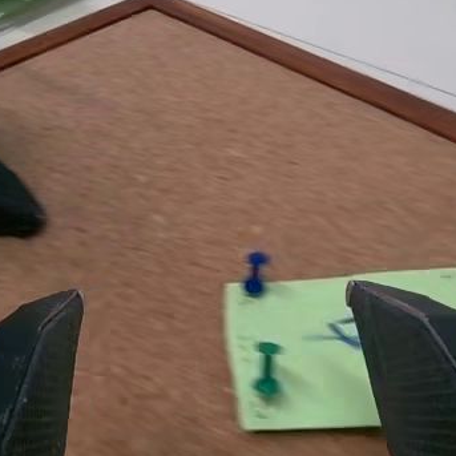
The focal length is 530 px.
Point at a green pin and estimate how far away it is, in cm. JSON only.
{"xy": [267, 384], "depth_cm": 14.6}
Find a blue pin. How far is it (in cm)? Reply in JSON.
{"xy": [255, 287], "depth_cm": 16.9}
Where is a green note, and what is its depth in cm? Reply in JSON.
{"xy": [302, 315], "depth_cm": 16.5}
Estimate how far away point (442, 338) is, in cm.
7.4
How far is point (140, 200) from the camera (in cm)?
20.6
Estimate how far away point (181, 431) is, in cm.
14.2
